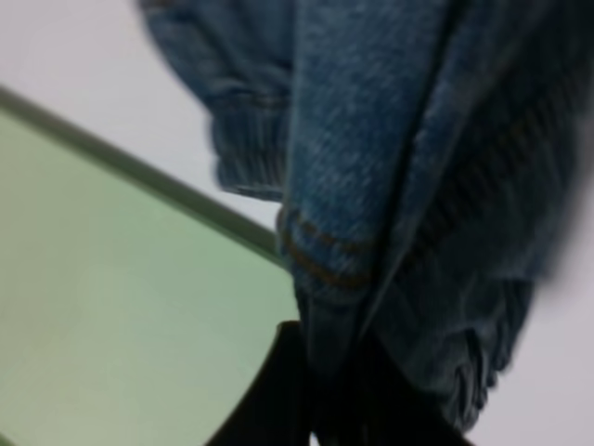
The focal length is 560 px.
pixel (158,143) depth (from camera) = 27 cm
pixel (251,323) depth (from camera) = 27 cm
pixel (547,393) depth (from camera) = 21 cm
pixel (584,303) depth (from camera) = 20 cm
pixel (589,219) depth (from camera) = 19 cm
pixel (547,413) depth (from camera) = 21 cm
